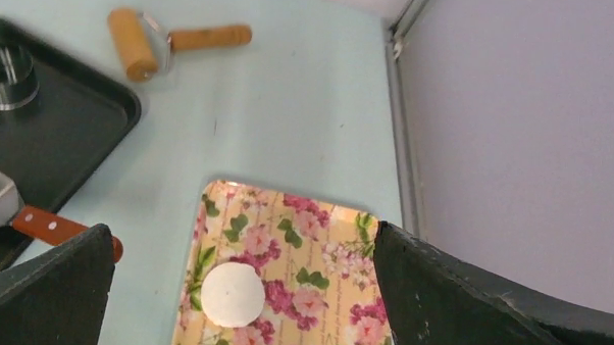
(1) Can you estimate how wide the dough at (x=231, y=294) actually is?
[a] 11.2 cm [b] 6.5 cm
Solution: b
(2) How far back from the lens is the flowered mat at (x=320, y=343)?
[a] 13.1 cm [b] 43.4 cm [c] 23.9 cm
Solution: b
